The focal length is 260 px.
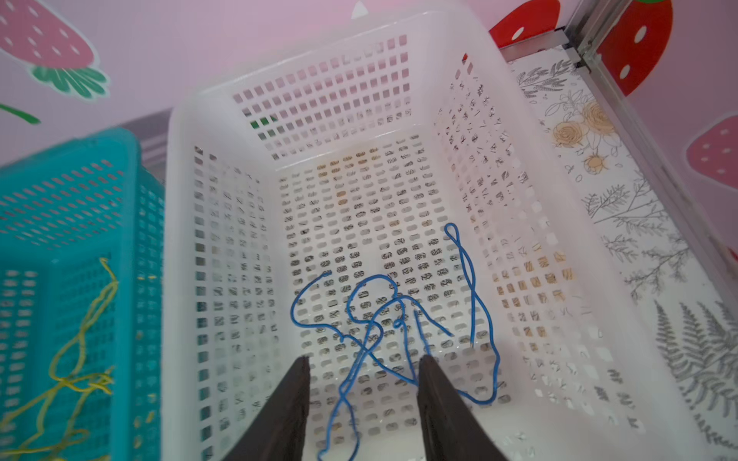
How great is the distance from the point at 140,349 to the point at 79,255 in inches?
9.77

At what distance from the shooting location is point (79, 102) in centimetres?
27.4

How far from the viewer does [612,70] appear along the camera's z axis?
31.4 centimetres

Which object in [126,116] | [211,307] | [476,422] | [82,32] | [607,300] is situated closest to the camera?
[476,422]

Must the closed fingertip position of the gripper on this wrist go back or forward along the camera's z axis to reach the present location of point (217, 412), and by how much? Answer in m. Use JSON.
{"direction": "forward", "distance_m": 0.072}

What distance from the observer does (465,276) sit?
24.0cm

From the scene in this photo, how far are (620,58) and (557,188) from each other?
0.961ft

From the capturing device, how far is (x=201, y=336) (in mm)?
173

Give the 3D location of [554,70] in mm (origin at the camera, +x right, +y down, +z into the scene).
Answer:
(215, -163, 293)

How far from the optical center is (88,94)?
268mm

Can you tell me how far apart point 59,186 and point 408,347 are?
0.363 m

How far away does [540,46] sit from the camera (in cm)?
31.8

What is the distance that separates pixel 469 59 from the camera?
200 mm

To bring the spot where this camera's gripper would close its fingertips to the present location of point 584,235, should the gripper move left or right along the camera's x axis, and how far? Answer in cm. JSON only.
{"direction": "right", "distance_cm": 12.1}

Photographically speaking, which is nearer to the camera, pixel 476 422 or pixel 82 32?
pixel 476 422

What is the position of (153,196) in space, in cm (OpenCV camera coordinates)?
(-18.3, -2.3, 22.4)

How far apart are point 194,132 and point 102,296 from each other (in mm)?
224

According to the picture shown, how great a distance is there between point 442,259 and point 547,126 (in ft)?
0.585

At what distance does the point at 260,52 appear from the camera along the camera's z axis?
0.884ft

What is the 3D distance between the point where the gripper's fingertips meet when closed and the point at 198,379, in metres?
0.131

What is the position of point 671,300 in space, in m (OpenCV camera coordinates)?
(0.257, 0.060, 0.216)

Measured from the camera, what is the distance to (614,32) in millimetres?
302

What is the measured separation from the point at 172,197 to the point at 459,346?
0.846 feet

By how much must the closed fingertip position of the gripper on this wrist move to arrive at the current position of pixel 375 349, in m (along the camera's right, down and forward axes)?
(0.011, 0.057, 0.142)

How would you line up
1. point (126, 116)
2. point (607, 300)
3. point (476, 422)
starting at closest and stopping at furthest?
point (476, 422) → point (607, 300) → point (126, 116)

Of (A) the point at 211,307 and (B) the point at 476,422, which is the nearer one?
(B) the point at 476,422

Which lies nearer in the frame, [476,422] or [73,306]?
[476,422]
